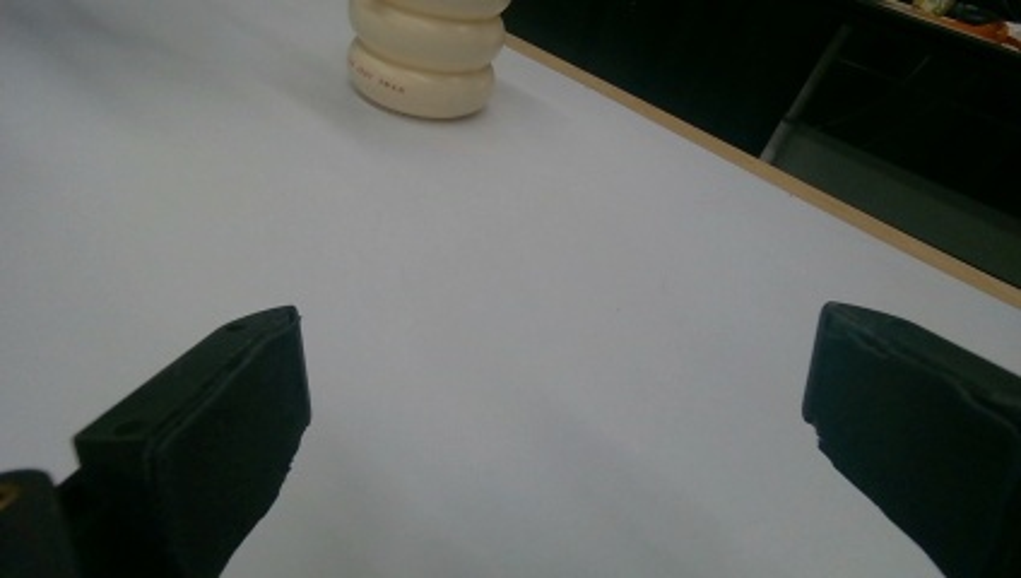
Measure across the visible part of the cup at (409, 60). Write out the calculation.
True span ≈ 9.7 cm
Opposite edges: (347, 60), (494, 60)
Apparent span = 494 - 347 = 147 px
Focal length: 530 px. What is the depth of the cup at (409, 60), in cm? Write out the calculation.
Distance from the camera = focal length · true span / apparent span = 530 · 9.7 / 147 = 35.0 cm
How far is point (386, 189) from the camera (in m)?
0.282
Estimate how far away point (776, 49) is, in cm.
150.4
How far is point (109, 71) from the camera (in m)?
0.305
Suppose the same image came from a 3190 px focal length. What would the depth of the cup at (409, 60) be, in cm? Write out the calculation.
Distance from the camera = focal length · true span / apparent span = 3190 · 9.7 / 147 = 210.5 cm
